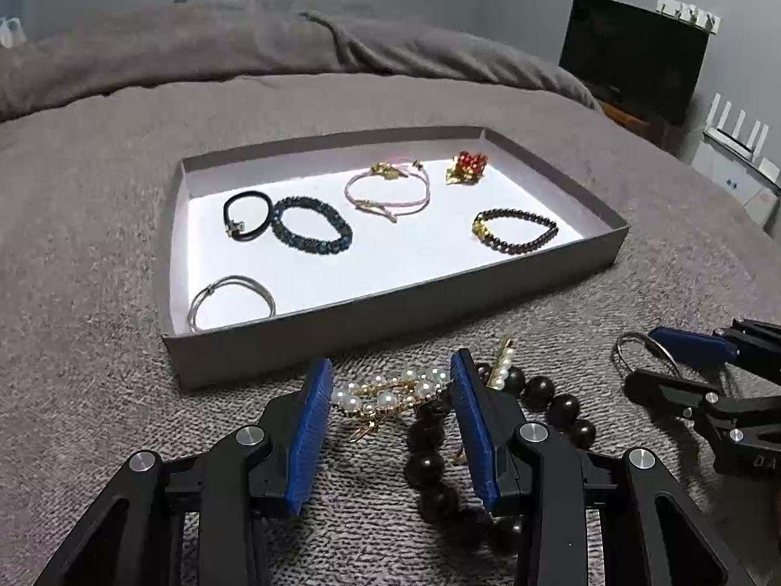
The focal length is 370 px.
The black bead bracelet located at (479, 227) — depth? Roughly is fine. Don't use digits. Twenty-six centimetres.
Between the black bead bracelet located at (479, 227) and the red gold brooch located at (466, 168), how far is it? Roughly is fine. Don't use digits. Eight centimetres.
